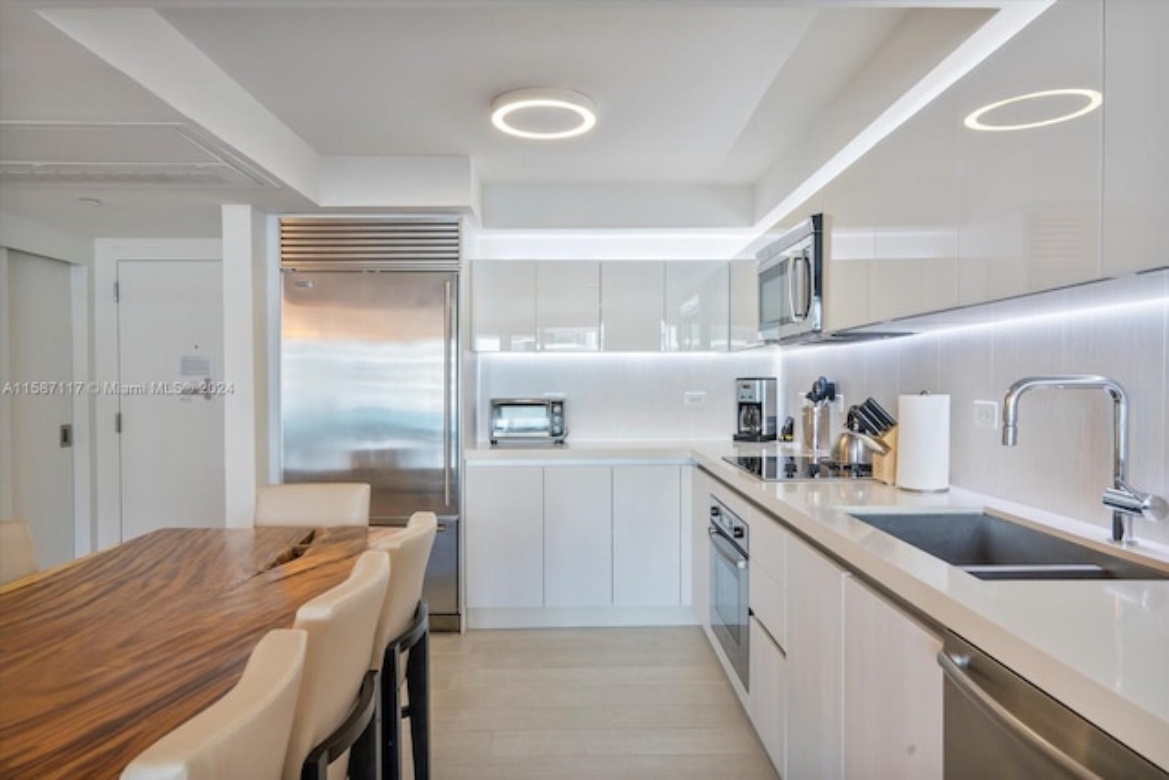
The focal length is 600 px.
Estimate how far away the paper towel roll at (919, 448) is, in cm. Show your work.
Edge pixels: (924, 392), (922, 492)
Physical span ≈ 31.7 cm
Span in pixels = √((924 - 922)² + (492 - 392)²) = 100 px
Distance from the camera = focal length · physical span / span in pixels = 600 · 31.7 / 100 = 190.2 cm
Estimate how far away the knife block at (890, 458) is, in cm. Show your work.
Edge pixels: (893, 426), (891, 486)
Physical span ≈ 21.2 cm
Span in pixels = √((893 - 891)² + (486 - 426)²) = 60 px
Distance from the camera = focal length · physical span / span in pixels = 600 · 21.2 / 60 = 212.0 cm
